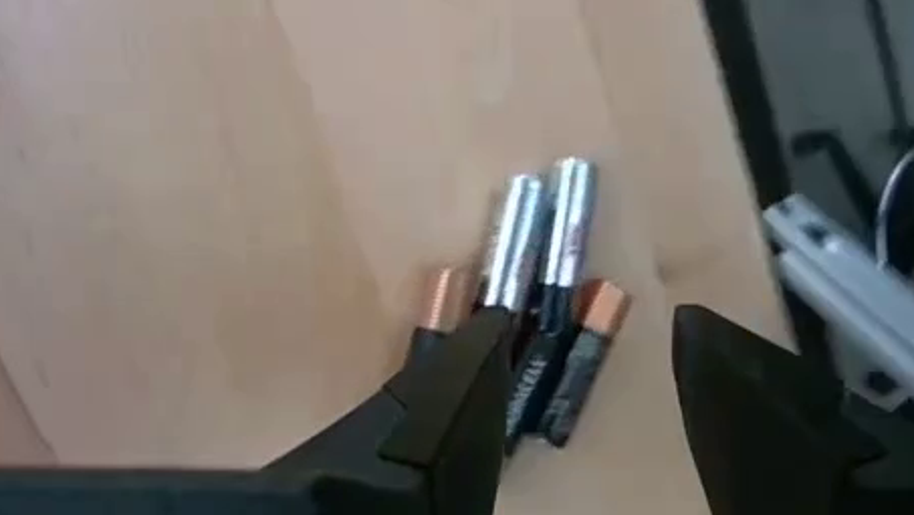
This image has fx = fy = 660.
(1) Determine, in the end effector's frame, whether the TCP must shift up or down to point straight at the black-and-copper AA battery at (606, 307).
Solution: Down.
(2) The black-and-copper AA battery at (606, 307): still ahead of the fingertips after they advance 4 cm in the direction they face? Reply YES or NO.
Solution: YES.
